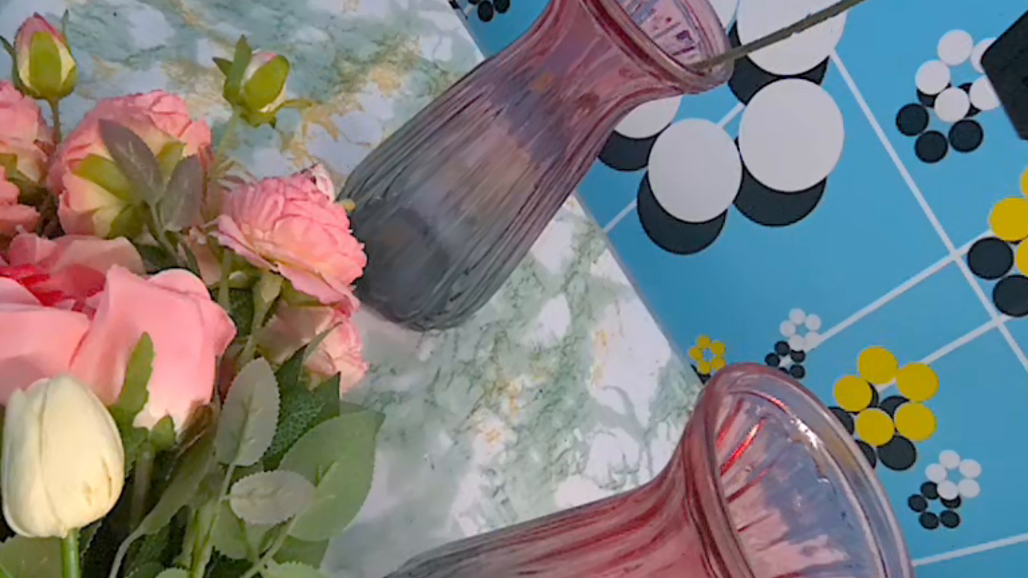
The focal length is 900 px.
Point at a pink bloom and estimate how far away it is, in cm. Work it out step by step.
Position in the image: (283, 221)
Edges: (236, 186), (365, 266)
Size in pixels = sqrt((365 - 236)^2 + (266 - 186)^2) = 152 px
True size: about 6.1 cm
Depth = focal length * true size / size in pixels = 900 * 6.1 / 152 = 36.1 cm
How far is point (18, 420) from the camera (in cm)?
26.6
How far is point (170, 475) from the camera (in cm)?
32.9
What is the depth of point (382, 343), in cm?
51.3
